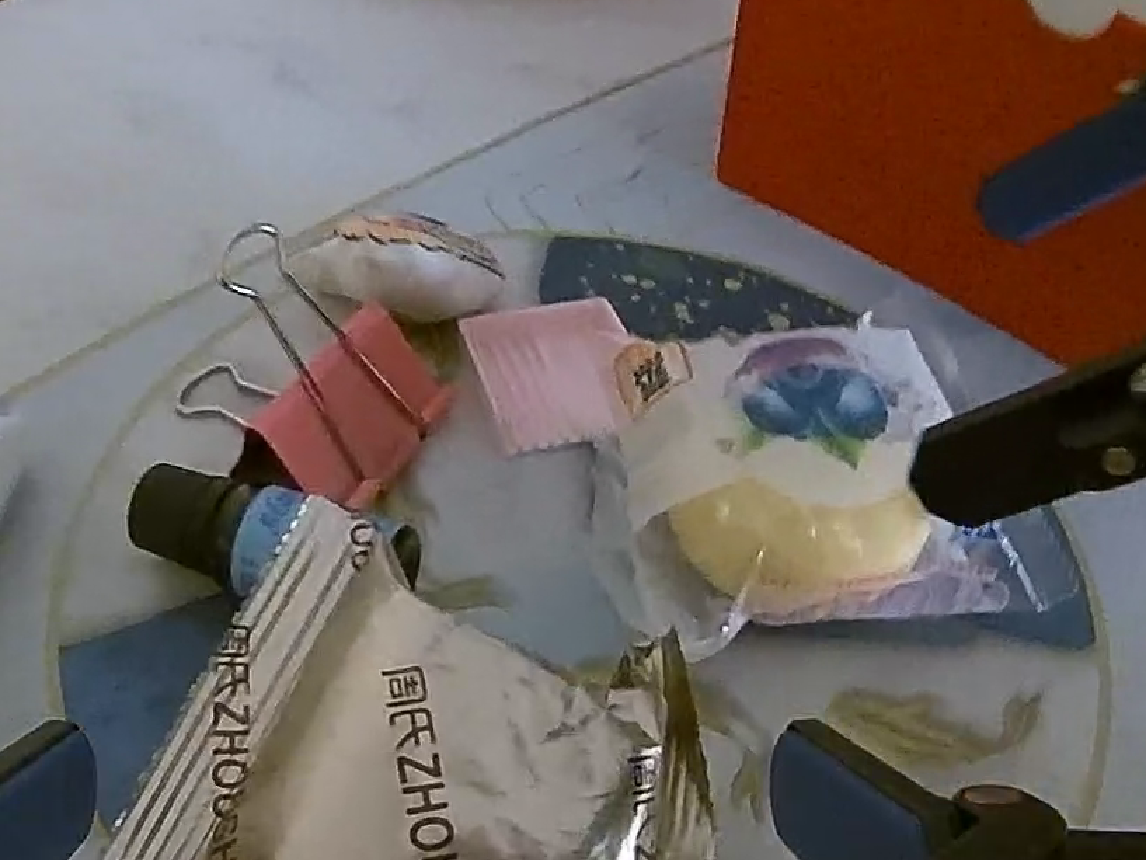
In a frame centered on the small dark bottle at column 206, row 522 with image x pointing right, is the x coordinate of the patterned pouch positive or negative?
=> Positive
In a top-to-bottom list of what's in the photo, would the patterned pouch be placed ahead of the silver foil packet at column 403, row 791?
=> Yes
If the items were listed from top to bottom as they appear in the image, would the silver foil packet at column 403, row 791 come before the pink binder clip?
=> No
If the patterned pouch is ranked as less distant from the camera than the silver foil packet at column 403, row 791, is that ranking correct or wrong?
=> Wrong
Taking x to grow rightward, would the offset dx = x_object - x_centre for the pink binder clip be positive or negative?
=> Negative
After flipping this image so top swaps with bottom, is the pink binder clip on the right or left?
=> Left
